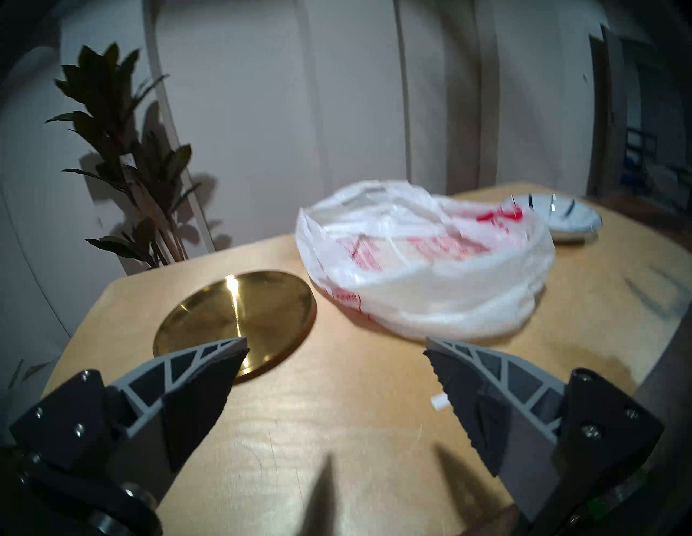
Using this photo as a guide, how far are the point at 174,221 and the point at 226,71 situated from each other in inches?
34.08

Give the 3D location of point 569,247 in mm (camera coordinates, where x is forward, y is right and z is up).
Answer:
(414, 393, 35)

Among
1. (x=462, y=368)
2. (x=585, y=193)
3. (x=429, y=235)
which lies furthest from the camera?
(x=585, y=193)

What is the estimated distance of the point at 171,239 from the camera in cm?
131.1

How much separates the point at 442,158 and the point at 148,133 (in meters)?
1.934

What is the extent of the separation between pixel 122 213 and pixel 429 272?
1594 millimetres

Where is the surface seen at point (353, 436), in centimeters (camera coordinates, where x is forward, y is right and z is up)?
(21.8, 0.6, -14.7)

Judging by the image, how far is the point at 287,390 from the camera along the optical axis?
26.5cm

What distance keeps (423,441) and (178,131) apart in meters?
1.741

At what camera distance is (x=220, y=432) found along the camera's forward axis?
23.1cm

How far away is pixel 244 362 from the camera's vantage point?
0.300 m

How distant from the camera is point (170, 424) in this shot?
62mm

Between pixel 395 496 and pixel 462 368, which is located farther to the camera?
pixel 395 496

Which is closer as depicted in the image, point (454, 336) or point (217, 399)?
point (217, 399)

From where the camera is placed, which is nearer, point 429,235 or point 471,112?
point 429,235

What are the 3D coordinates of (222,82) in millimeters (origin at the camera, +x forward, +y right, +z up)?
(1273, -673, 1010)

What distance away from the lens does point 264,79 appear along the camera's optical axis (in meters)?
1.335

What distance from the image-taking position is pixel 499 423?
0.065 metres

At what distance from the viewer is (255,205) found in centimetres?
164.7

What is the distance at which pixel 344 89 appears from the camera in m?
1.396

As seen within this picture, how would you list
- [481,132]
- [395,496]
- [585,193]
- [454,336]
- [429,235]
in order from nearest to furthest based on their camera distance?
[395,496] < [454,336] < [429,235] < [481,132] < [585,193]

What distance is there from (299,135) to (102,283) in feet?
5.049

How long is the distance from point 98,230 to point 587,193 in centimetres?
470.0
